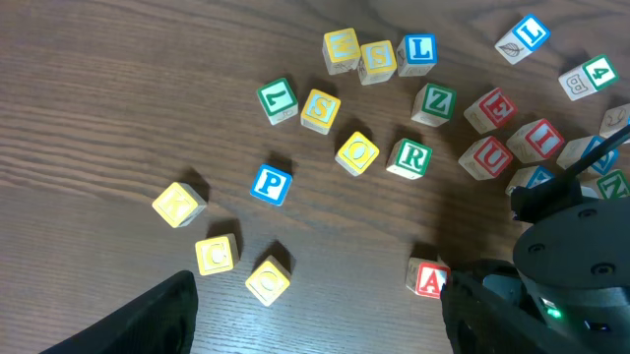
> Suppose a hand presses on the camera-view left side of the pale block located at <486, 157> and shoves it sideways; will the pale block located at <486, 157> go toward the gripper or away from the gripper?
away from the gripper
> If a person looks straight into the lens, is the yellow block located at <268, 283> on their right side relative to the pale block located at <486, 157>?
yes
